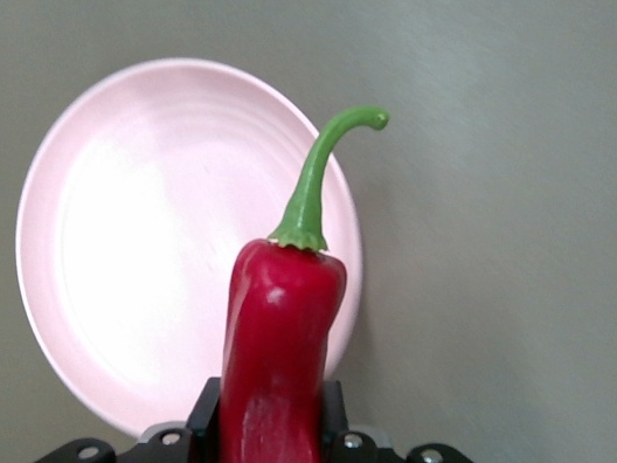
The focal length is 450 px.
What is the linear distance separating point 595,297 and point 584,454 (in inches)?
2.94

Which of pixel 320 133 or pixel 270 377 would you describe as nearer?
pixel 270 377

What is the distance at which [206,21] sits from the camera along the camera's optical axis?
0.829 ft

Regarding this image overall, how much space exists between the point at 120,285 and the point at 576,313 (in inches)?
9.42

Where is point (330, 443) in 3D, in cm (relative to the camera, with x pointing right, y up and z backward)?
(0.6, -5.7, -11.9)

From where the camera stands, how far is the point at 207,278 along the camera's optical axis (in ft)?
0.82

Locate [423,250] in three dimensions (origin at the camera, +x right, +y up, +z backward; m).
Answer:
(0.057, -0.010, -0.227)

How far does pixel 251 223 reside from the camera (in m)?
0.24

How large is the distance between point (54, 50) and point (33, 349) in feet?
0.62

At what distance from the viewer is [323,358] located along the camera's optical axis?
13.0 cm

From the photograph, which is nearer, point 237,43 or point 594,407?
point 594,407

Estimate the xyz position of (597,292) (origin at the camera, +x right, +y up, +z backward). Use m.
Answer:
(0.133, -0.028, -0.208)

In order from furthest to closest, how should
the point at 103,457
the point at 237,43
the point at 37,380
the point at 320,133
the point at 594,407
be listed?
1. the point at 37,380
2. the point at 237,43
3. the point at 594,407
4. the point at 320,133
5. the point at 103,457

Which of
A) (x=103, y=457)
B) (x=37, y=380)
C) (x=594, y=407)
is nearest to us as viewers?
(x=103, y=457)

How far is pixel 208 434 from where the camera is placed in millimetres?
126

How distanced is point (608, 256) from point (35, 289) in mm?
300

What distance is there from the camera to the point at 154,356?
0.26m

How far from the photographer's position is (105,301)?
0.26 metres

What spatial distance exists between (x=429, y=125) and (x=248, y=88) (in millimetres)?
91

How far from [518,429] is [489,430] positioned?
0.01m

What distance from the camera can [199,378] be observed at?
251 millimetres

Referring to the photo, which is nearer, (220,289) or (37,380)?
(220,289)

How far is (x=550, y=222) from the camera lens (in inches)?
8.36
